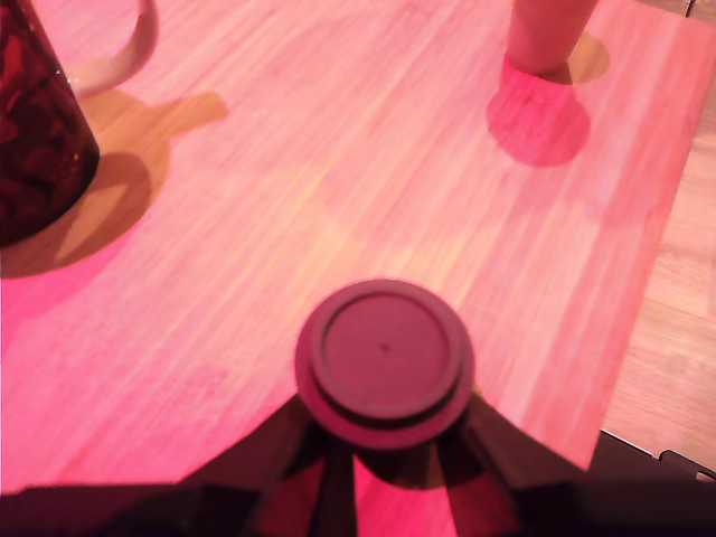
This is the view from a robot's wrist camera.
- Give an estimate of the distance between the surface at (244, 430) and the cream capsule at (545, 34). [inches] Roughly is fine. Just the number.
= 7
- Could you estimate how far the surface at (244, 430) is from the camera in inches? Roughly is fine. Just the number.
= 5
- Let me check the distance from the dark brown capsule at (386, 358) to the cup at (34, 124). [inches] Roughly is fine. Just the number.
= 5
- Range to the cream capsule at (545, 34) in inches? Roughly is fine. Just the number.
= 7
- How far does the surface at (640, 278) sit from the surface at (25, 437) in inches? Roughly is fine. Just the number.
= 7
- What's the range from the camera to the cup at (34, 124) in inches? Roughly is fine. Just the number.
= 5
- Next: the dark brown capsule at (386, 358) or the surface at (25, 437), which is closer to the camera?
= dark brown capsule at (386, 358)
